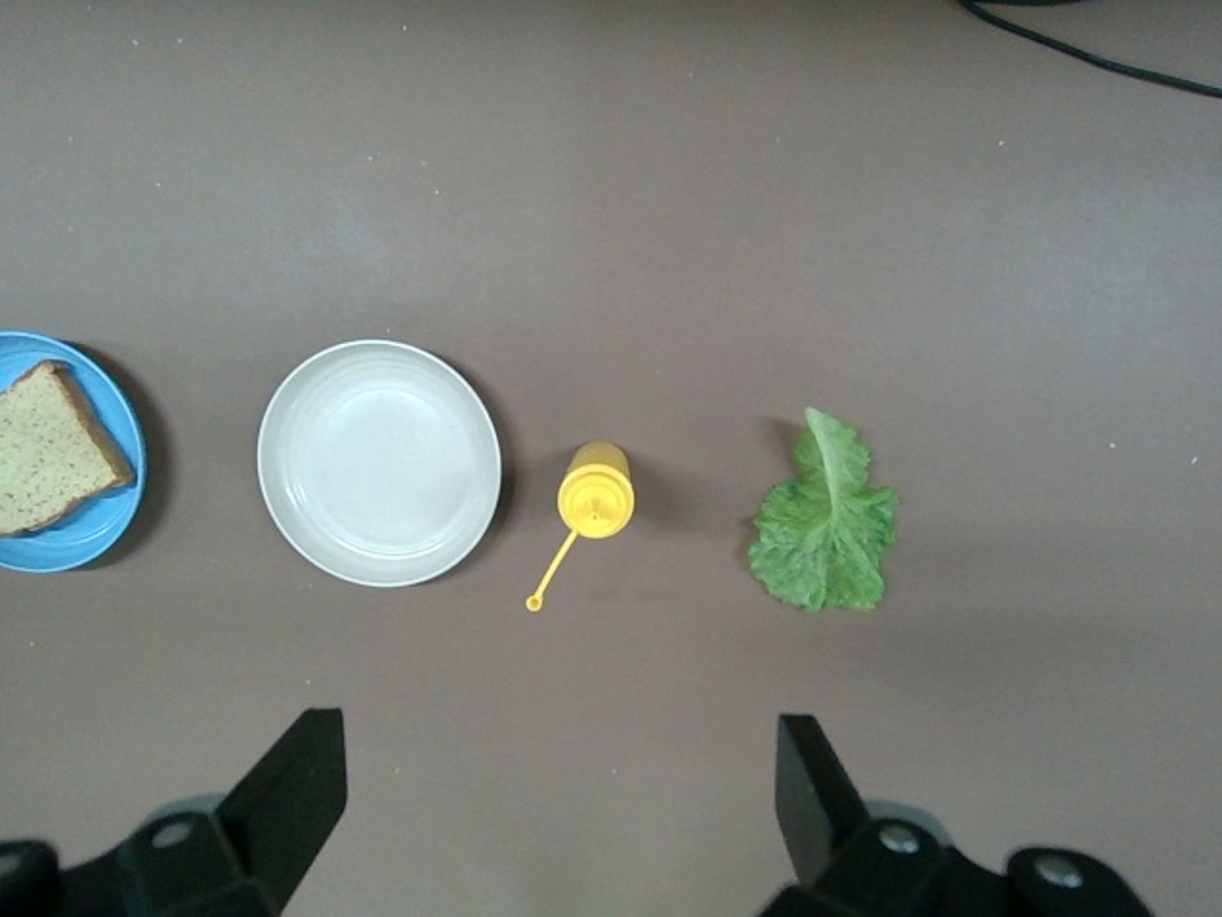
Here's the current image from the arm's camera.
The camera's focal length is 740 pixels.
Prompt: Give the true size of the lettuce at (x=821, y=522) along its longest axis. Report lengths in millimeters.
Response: 157 mm

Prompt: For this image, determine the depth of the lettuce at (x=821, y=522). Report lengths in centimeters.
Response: 57.7 cm

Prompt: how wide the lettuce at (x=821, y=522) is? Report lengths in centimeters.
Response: 10.6 cm

